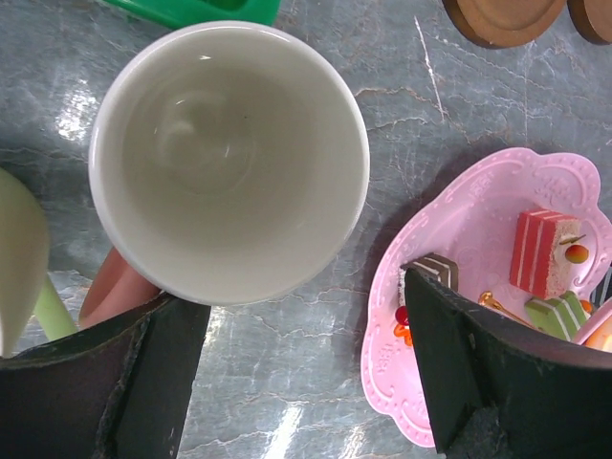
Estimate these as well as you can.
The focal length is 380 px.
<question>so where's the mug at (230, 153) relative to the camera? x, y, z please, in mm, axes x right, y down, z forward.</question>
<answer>(-38, -36, 177)</answer>
